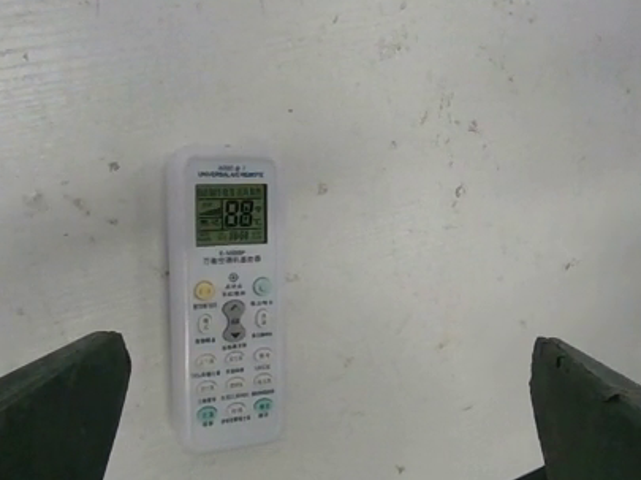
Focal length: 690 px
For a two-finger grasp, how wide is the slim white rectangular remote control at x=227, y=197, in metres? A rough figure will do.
0.05 m.
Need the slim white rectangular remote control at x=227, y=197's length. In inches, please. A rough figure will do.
5 in.
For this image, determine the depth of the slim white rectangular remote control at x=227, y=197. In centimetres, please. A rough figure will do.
28 cm.
